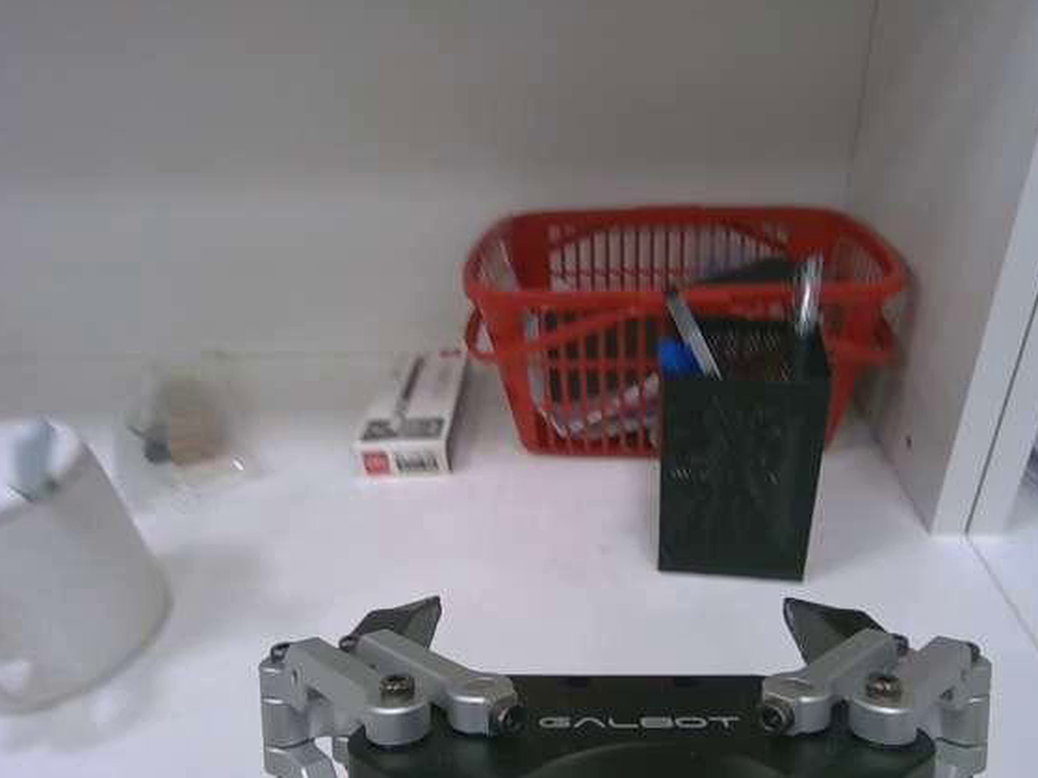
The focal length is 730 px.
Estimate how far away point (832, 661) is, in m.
0.14
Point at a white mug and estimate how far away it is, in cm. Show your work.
Location: (58, 591)
Edge pixels: (81, 440), (81, 693)
Apparent span = 693 − 440 = 253 px
Real span ≈ 10.9 cm
Distance from the camera = focal length × real span / apparent span = 730 × 10.9 / 253 = 31.5 cm
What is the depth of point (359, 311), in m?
0.59
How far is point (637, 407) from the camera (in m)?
0.43
